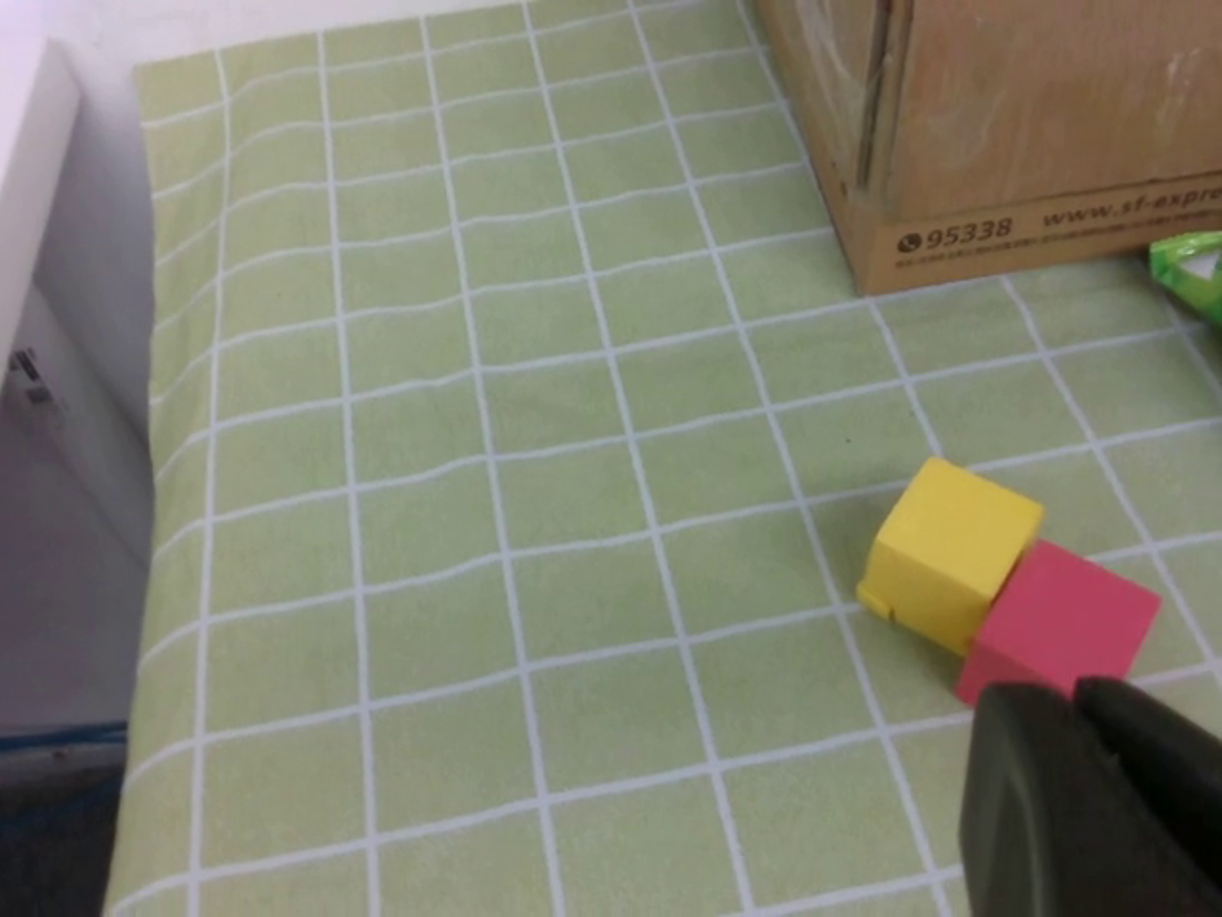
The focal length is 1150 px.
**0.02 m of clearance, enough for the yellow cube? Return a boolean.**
False

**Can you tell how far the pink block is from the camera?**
0.304 m.

